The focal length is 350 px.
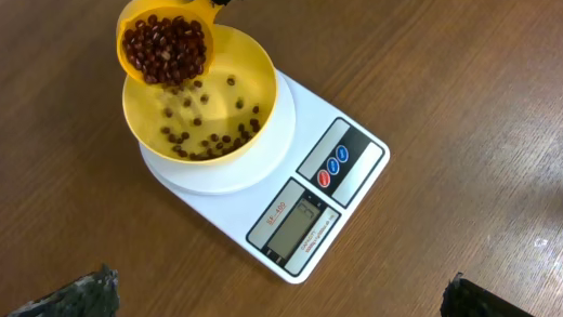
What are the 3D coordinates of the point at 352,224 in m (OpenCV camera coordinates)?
(0.065, 0.061, 0.320)

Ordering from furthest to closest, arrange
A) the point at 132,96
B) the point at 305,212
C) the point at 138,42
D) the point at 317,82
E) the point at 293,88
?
1. the point at 317,82
2. the point at 293,88
3. the point at 305,212
4. the point at 132,96
5. the point at 138,42

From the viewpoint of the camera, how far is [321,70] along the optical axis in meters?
0.37

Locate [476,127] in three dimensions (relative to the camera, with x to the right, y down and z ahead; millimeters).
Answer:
(195, -31, 348)

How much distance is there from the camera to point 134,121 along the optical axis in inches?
10.76

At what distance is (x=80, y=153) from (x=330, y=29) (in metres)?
0.29

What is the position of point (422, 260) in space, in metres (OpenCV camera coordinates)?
(0.126, 0.091, 0.309)

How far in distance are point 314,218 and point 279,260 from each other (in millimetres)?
47

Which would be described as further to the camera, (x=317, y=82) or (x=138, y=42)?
(x=317, y=82)

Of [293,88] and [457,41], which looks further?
[457,41]

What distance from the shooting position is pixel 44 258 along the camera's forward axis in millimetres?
318

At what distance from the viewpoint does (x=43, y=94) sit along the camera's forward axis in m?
0.37

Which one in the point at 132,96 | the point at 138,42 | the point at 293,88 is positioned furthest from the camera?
the point at 293,88

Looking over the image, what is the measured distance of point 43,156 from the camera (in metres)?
0.35

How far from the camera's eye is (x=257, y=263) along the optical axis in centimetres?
31.1

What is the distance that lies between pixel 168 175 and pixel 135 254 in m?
0.08

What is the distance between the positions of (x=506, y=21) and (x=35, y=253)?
53.6 cm

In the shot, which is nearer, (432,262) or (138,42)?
(138,42)

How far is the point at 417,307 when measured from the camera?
0.970 ft

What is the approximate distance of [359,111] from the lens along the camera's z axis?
0.36 metres

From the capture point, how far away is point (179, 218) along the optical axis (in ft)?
1.07

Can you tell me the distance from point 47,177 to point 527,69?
50.3 centimetres

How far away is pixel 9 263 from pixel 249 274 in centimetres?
22.1
